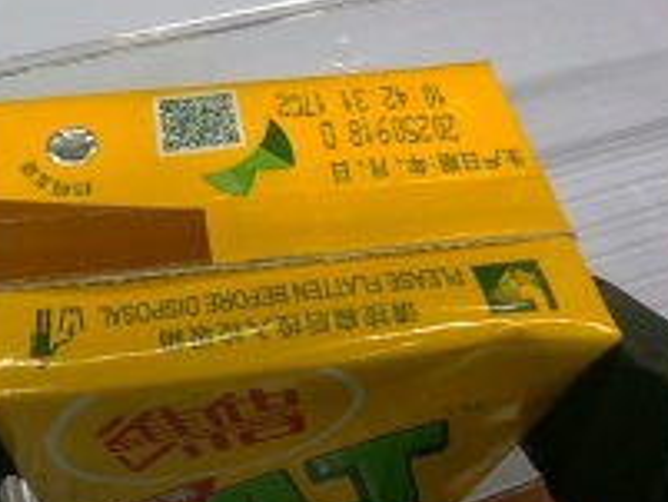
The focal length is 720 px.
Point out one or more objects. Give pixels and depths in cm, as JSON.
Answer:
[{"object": "yellow drink carton", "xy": [257, 297], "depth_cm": 6.4}]

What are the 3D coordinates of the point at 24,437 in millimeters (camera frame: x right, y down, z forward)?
(-29, 18, 64)

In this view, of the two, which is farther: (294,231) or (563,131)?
(563,131)

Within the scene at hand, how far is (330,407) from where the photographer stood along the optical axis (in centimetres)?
6.9

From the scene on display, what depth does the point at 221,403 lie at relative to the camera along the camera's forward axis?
0.212ft

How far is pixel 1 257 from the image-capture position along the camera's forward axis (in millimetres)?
62

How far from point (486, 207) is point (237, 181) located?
2.5cm

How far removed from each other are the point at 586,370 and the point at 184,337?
1.58 inches

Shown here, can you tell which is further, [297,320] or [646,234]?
[646,234]

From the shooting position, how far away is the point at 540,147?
0.837ft

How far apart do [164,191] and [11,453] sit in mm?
31

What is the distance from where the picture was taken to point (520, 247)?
7.0 centimetres

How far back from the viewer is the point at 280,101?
8.8 centimetres

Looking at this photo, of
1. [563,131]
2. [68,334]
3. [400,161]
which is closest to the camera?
[68,334]

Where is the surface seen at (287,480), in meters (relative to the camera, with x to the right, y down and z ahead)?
(-0.006, 0.027, 0.083)

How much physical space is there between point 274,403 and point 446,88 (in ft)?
0.149

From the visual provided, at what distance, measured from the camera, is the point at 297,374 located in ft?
0.209

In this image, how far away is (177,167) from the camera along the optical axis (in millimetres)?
79
